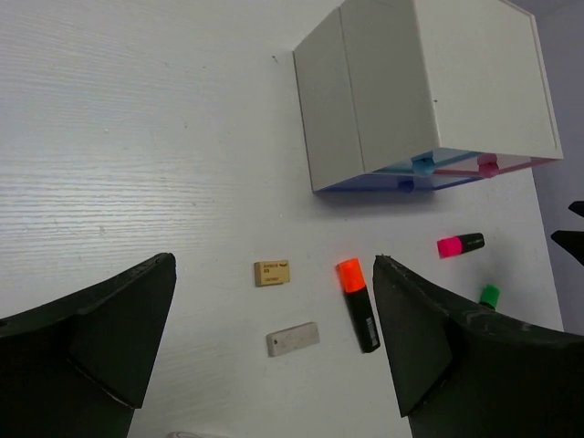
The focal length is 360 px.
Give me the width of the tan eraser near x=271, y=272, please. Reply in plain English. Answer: The true width of the tan eraser near x=271, y=272 is 2.3 cm.
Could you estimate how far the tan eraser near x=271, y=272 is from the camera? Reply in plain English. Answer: The estimated depth of the tan eraser near x=271, y=272 from the camera is 34.3 cm.
